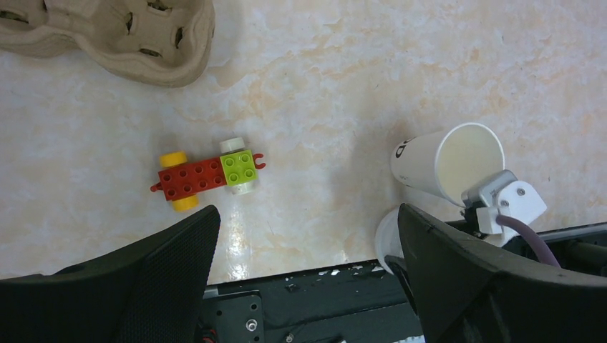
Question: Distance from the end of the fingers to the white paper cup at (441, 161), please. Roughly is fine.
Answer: approximately 215 mm

